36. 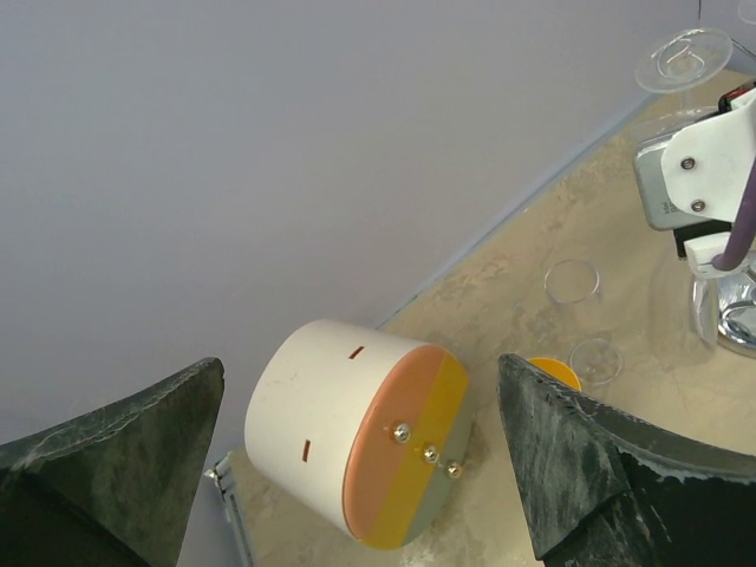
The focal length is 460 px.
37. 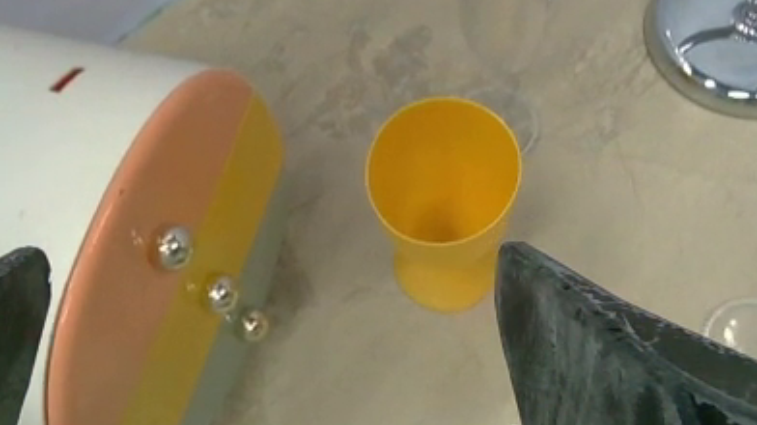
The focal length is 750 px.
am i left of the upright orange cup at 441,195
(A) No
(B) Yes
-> (B) Yes
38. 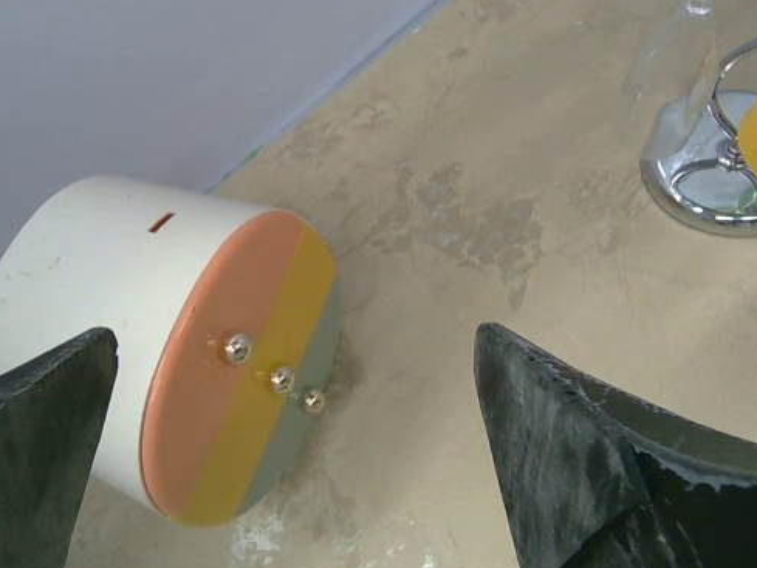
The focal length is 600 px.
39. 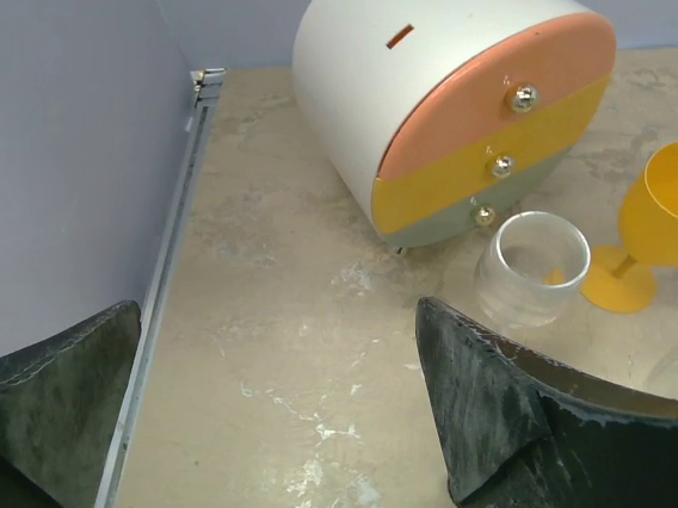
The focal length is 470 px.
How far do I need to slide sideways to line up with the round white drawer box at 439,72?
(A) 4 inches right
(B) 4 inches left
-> (A) 4 inches right
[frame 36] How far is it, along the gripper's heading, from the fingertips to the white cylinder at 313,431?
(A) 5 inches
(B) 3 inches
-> (A) 5 inches
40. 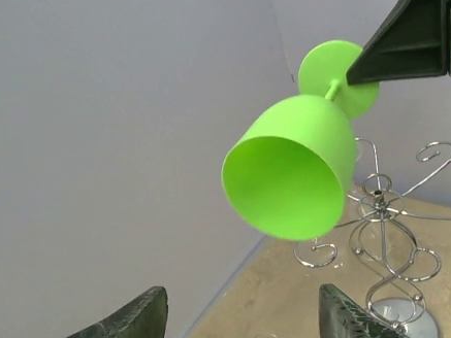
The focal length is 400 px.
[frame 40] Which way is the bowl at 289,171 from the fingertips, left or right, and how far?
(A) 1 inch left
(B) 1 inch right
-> (B) 1 inch right
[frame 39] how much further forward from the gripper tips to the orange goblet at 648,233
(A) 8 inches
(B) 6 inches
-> (B) 6 inches
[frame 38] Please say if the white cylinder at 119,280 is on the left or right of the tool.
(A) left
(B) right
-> (A) left
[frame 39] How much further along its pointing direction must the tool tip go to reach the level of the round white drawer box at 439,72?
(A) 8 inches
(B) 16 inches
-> (A) 8 inches
